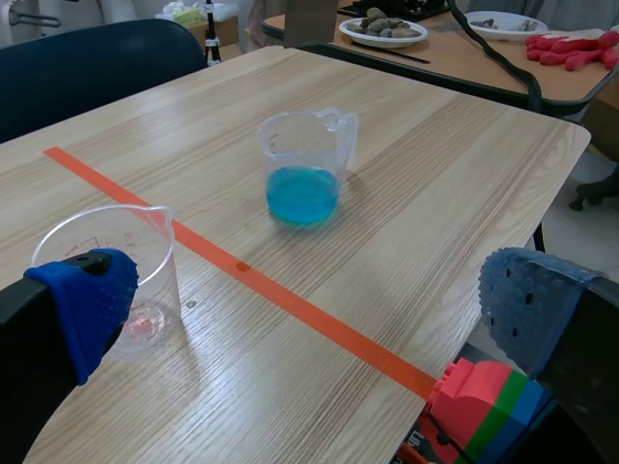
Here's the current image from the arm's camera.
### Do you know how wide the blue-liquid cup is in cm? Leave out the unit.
8

